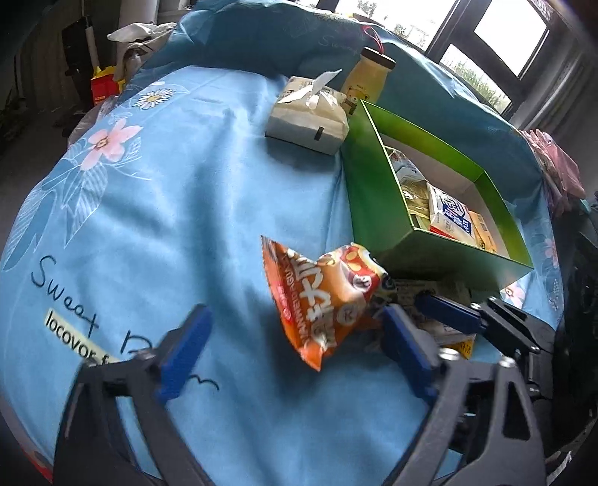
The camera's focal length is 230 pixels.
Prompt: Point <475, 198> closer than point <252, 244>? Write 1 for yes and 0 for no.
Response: 0

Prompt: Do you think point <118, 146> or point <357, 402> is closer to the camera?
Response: Point <357, 402> is closest.

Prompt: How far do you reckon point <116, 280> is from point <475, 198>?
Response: Close to 19.5in.

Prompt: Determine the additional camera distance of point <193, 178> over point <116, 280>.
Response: I'd say 2.4in.

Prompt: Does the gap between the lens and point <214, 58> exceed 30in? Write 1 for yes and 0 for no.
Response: 0

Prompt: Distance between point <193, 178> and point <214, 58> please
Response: Straight line: 16.3in.

